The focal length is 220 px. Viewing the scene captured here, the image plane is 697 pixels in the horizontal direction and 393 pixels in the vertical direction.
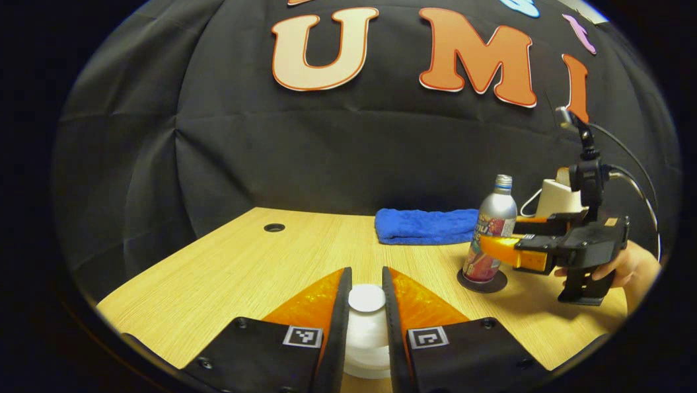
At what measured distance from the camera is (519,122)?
0.410 metres

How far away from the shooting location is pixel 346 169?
57.5 cm

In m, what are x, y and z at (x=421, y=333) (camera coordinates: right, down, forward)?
(0.029, 0.066, 0.067)

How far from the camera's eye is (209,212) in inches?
24.86

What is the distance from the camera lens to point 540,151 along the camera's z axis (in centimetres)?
41.9

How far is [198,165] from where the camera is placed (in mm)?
566

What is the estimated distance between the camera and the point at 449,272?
0.320 meters

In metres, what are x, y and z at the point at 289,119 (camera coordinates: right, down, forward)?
(-0.171, -0.242, 0.542)

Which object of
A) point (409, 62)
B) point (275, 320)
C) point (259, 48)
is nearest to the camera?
point (275, 320)

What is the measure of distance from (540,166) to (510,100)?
249 mm

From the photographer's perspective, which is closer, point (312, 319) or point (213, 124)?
point (312, 319)

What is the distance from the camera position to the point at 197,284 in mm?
250

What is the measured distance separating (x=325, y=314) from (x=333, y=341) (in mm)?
24

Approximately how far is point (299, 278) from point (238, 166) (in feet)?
1.553

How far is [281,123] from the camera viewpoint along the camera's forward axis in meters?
0.549

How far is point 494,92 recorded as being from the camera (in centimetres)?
39.4

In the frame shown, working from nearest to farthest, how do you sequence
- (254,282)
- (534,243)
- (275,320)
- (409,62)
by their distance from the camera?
(275,320) < (534,243) < (254,282) < (409,62)

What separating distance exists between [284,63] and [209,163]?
16.61 inches

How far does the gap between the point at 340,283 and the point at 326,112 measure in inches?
19.99

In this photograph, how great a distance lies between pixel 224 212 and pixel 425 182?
0.660m

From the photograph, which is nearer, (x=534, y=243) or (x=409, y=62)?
(x=534, y=243)

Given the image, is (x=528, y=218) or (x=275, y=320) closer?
(x=275, y=320)

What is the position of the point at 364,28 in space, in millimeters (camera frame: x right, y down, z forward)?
(32, -512, 396)
